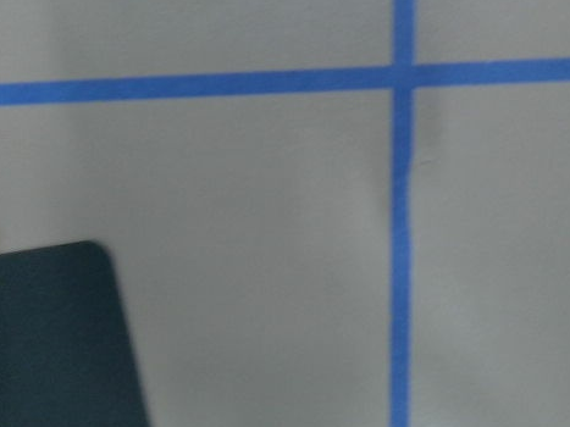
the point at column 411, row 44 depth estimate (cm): 24.7
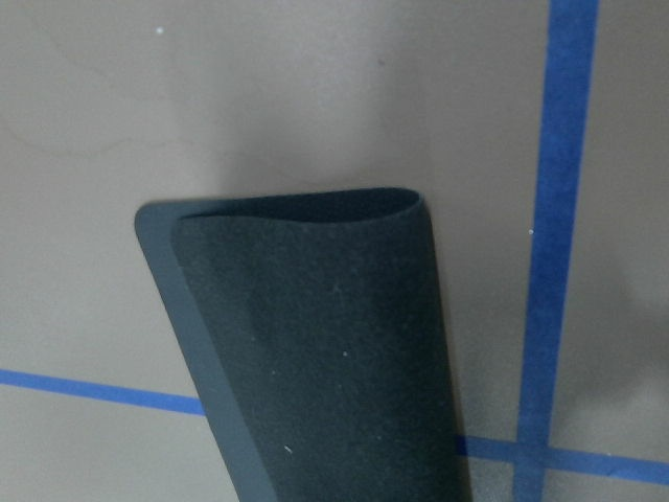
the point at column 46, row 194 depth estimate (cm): 17.6
